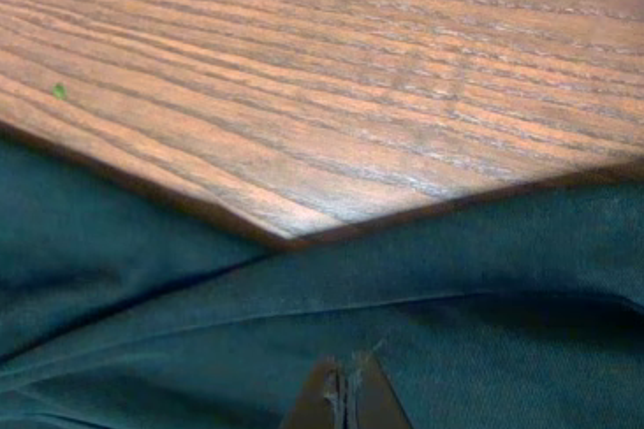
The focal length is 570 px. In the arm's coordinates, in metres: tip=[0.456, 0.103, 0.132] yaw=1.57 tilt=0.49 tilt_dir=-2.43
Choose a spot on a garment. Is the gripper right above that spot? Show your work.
Garment: at (636, 338)
Spot straight below the gripper: (465, 256)
Offset right in the image ≈ 0.062 m
Offset up in the image ≈ -0.027 m
Image right, in the arm's axes = (cos(yaw), sin(yaw)) = (cos(1.57), sin(1.57)) = (0.001, 1.000)
Image up, in the arm's axes = (-sin(yaw), cos(yaw)) = (-1.000, 0.001)
Move = offset right × image right + offset up × image up = 0.062 × (0.001, 1.000) + (-0.027) × (-1.000, 0.001) = (0.027, 0.062) m
Target = tip + move = (0.456, 0.103) + (0.027, 0.062) = (0.483, 0.165) m
Length of the move = √(0.027² + 0.062²) = 0.068 m
Lined up (within 0.02 m)? 0.068 ≥ 0.02, so no
